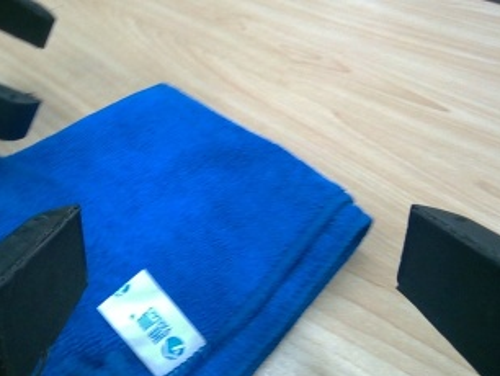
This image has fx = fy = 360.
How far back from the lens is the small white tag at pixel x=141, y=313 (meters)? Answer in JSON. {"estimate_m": 0.139}
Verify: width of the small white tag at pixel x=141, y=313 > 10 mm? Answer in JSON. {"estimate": true}
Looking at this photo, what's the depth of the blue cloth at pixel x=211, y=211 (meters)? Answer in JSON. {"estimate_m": 0.167}
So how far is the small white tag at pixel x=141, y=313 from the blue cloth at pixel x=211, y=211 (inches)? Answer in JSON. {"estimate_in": 2.2}
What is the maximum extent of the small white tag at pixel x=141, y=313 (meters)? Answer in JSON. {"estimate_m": 0.038}
